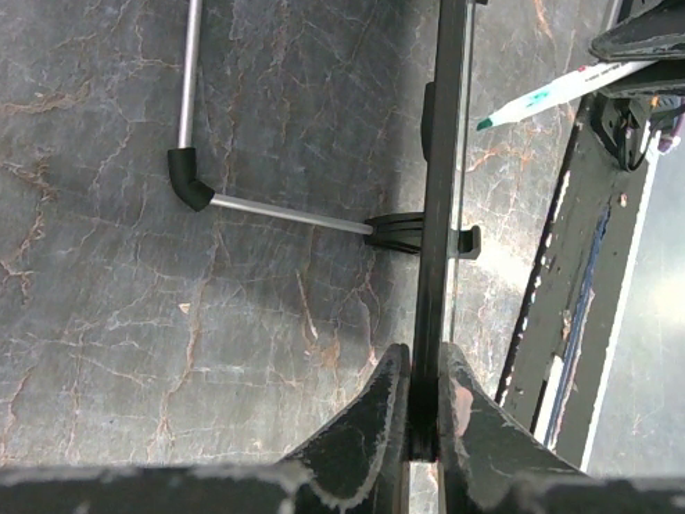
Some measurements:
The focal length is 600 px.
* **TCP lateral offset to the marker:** right: 7.0 cm
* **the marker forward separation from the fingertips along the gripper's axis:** 13.4 cm
